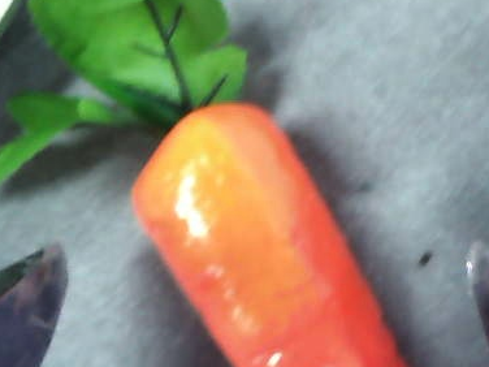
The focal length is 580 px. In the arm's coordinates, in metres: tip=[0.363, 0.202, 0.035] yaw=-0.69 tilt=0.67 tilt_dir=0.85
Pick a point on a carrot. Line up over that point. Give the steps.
Carrot: at (277, 280)
Spot straight below the gripper: (272, 259)
Error right in the image ≈ 0.000 m
Error up in the image ≈ -0.005 m
Image right, in the arm's axes = (cos(yaw), sin(yaw)) = (cos(-0.69), sin(-0.69)) = (0.771, -0.637)
Image up, in the arm's axes = (-sin(yaw), cos(yaw)) = (0.637, 0.771)
Move = error right * image right + error up * image up = 0.000 * (0.771, -0.637) + (-0.005) * (0.637, 0.771) = (-0.003, -0.004) m
Goal = tip + move = (0.363, 0.202) + (-0.003, -0.004) = (0.360, 0.198) m
Distance to move = sqrt((-0.003)^2 + (-0.004)^2) = 0.005 m
Lined up before the move (within 0.02 m)? 0.005 < 0.02, so yes
